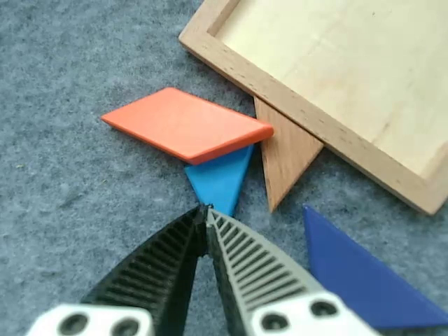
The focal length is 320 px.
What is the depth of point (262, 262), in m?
0.089
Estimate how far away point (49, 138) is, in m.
0.147
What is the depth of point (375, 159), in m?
0.116
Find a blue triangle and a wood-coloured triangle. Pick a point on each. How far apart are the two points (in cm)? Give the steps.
Blue triangle: pixel (217, 178), depth ≈ 12.5 cm
Wood-coloured triangle: pixel (292, 148), depth ≈ 12.0 cm
Offset across the image ≈ 3.1 cm
Depth offset = 12.5 - 12.0 = 0.5 cm
Straight-line distance = √(offset across the image² + depth offset²) = √(3.1² + 0.5²) = 3.1 cm
